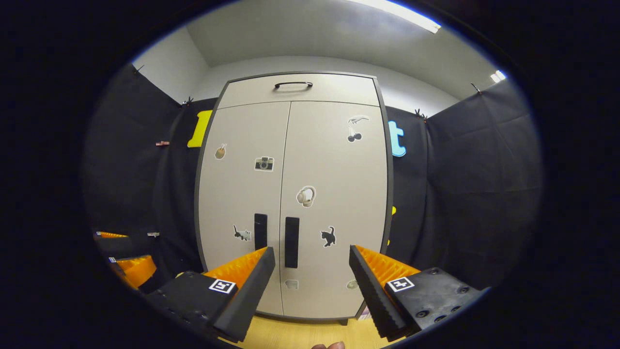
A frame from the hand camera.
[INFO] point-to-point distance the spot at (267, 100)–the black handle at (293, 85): 9.9 cm
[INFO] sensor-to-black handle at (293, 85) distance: 39.6 cm
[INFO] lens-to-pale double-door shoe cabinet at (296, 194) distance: 35.7 cm
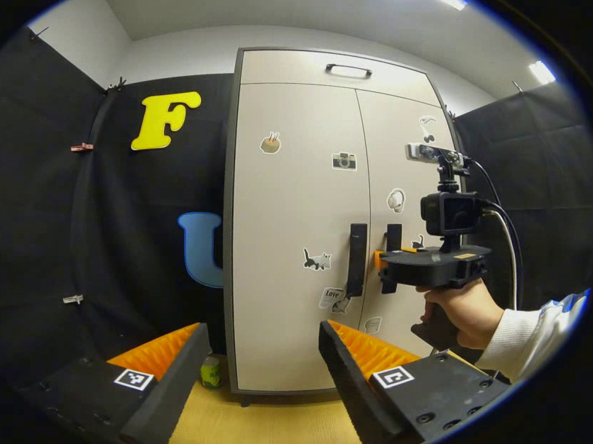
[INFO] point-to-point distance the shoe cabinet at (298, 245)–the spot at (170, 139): 72.1 cm
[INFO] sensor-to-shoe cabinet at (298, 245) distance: 40.7 cm
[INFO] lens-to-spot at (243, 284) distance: 39.6 cm
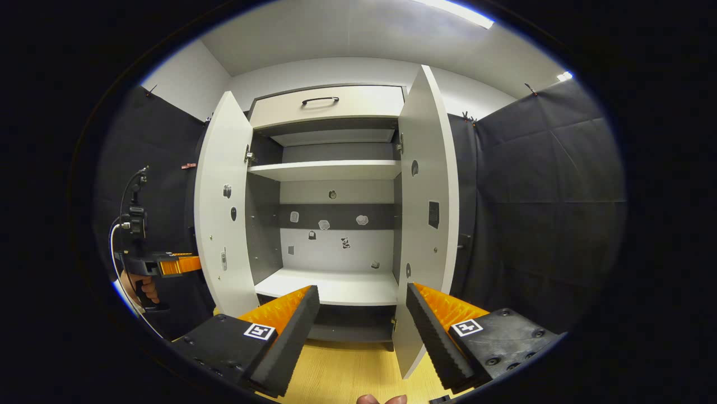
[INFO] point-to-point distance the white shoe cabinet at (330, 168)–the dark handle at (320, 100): 23.6 cm
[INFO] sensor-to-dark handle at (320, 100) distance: 42.1 cm
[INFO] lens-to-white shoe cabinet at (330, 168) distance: 48.5 cm
